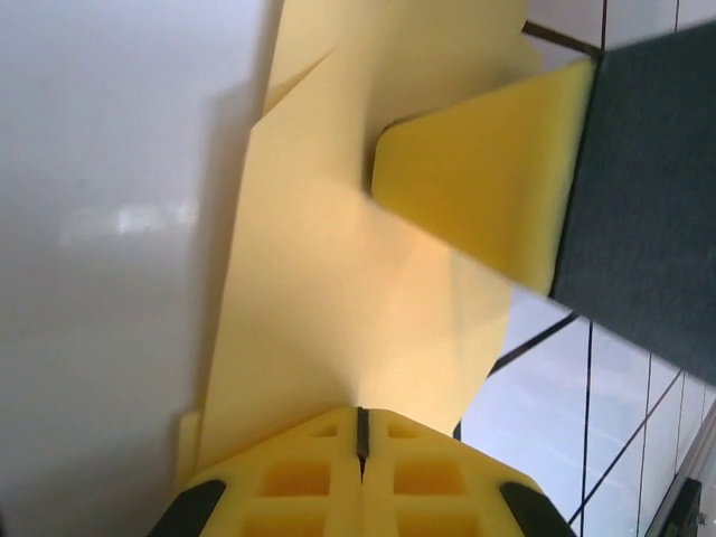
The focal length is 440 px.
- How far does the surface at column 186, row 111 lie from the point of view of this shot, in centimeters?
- 6.6 centimeters
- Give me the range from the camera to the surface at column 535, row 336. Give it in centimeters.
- 15.5 centimeters
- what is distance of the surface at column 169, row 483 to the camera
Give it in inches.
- 2.8 inches
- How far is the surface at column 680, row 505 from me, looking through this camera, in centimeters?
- 37.1 centimeters
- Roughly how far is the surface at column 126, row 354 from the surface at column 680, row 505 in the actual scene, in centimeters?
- 47.3 centimeters
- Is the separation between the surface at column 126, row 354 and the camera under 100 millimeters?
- yes
